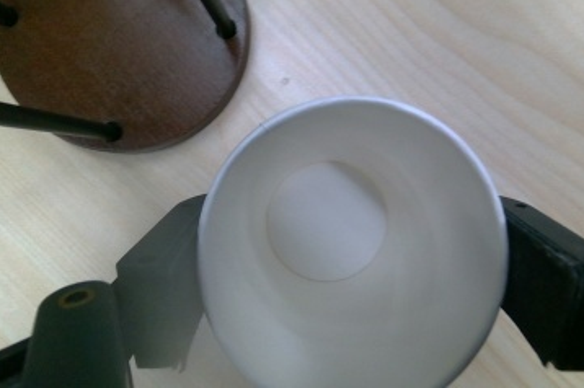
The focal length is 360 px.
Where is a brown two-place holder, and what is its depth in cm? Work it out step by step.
Pixel: (124, 62)
Endpoints: (0, 74), (242, 74)
Span in the image = 242 - 0 = 242 px
Actual span ≈ 10.0 cm
Distance = focal length * actual span / span in the image = 360 * 10.0 / 242 = 14.9 cm
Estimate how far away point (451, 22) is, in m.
0.158
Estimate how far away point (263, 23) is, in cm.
15.7
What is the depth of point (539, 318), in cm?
7.1
